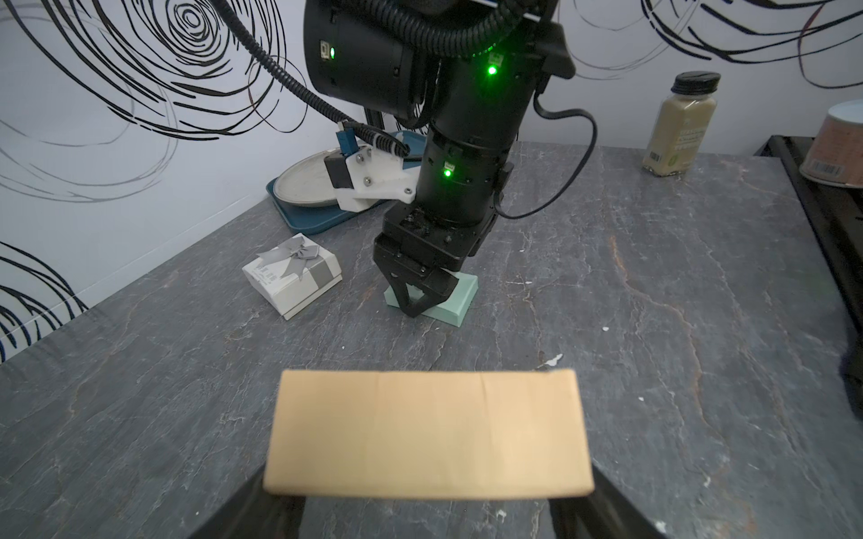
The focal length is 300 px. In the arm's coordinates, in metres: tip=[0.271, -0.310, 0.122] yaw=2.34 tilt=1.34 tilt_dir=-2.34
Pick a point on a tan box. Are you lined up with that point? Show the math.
Tan box: at (427, 429)
Going straight down, the gripper lands at: (429, 442)
Error right in the image ≈ 0.004 m
Error up in the image ≈ -0.008 m, after correcting for the viewing angle (in raw pixels, the point is above the landing spot)
Image right, in the arm's axes = (cos(yaw), sin(yaw)) = (cos(2.34), sin(2.34)) = (-0.696, 0.718)
Image up, in the arm's axes = (-sin(yaw), cos(yaw)) = (-0.718, -0.696)
Move = error right · image right + error up · image up = 0.004 · (-0.696, 0.718) + (-0.008) · (-0.718, -0.696) = (0.003, 0.008) m
Goal = tip + move = (0.271, -0.310) + (0.003, 0.008) = (0.274, -0.302) m
Distance to move = √(0.003² + 0.008²) = 0.009 m
Lined up (within 0.02 m)? 0.009 < 0.02, so yes
